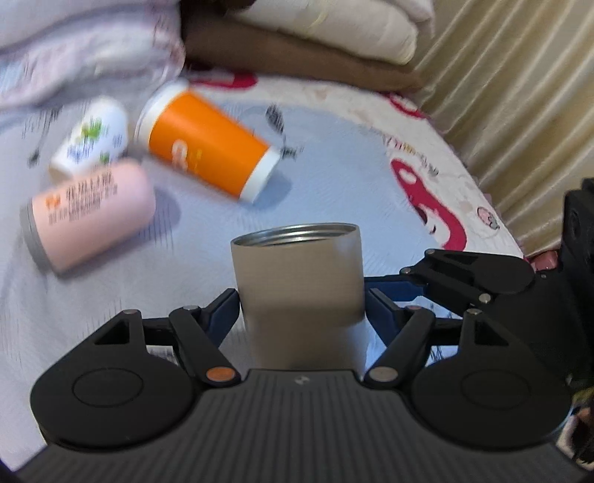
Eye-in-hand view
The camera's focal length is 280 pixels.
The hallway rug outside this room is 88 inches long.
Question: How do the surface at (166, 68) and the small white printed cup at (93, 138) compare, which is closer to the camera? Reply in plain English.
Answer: The small white printed cup at (93, 138), by the look of it.

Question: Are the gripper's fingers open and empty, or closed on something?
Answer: The gripper is closed on a tan cup-like container.

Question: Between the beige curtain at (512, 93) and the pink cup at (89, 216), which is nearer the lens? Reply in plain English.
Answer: The pink cup is the nearer one.

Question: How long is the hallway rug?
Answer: The hallway rug is 88 inches long.

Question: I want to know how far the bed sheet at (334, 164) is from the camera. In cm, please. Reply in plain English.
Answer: Around 38.8 cm.

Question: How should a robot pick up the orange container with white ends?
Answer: It should grip it gently around the middle, since it is lying on its side and could roll.

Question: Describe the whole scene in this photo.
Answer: A black gripper holds a tan cup-like container over a light-coloured printed sheet. Orange, pink and white cup-like containers lie on their sides nearby. Folded bedding or pillows are stacked at the back, and a beige curtain hangs on the right.

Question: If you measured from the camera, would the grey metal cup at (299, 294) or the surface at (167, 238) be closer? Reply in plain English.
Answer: The grey metal cup at (299, 294), by the look of it.

